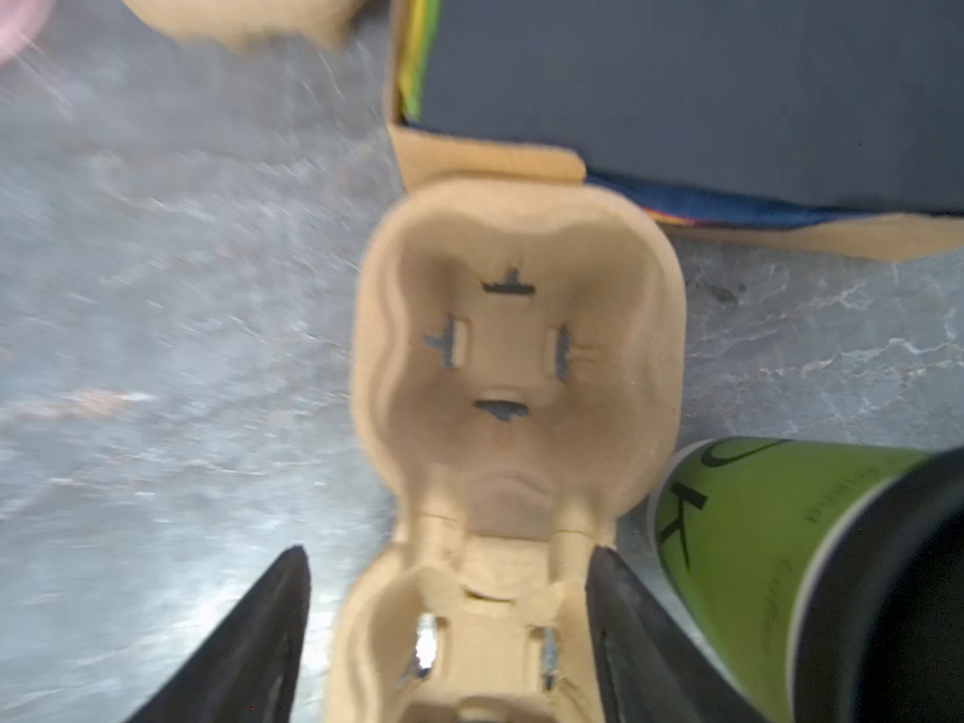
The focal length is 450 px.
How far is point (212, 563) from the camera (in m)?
0.185
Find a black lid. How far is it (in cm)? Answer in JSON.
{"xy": [937, 642], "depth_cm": 6.7}
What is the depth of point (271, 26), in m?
0.159
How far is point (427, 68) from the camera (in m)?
0.142
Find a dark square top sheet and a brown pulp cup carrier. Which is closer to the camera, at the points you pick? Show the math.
Dark square top sheet: pixel (858, 72), depth ~ 14.3 cm
Brown pulp cup carrier: pixel (516, 362), depth ~ 18.5 cm
Comparison: 14.3 < 18.5
Answer: dark square top sheet
